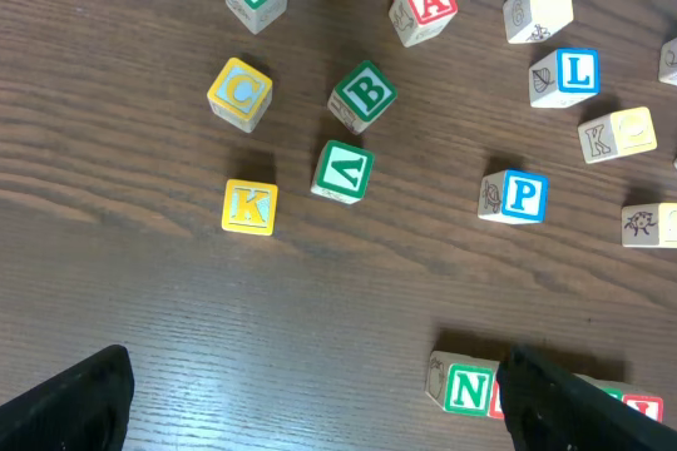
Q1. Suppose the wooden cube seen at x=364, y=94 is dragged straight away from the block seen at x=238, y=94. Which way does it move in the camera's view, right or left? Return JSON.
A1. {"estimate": "right"}

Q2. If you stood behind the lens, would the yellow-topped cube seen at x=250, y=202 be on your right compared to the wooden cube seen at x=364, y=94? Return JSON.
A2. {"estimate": "no"}

